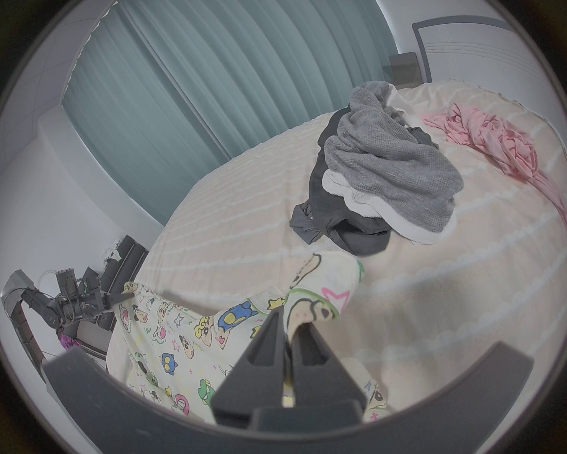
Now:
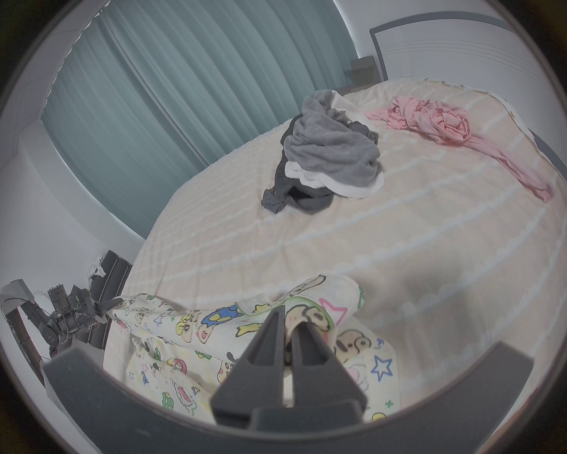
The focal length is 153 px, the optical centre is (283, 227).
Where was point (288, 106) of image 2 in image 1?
[321, 100]
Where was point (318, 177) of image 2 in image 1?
[372, 201]
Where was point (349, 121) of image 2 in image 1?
[407, 125]
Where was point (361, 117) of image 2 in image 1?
[418, 121]
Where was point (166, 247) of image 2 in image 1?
[177, 250]
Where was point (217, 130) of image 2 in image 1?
[242, 122]
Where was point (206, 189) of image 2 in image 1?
[226, 187]
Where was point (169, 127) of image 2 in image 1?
[192, 116]
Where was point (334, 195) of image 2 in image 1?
[391, 232]
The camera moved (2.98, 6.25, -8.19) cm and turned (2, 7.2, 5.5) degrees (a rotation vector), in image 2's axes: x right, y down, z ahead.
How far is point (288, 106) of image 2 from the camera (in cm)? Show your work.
Match in image 1: (321, 100)
Lens distortion: too large to triangulate
Estimated depth ≈ 109.2 cm
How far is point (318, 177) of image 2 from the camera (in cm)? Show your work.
Match in image 1: (372, 201)
Lens distortion: too large to triangulate
Estimated depth ≈ 30.4 cm
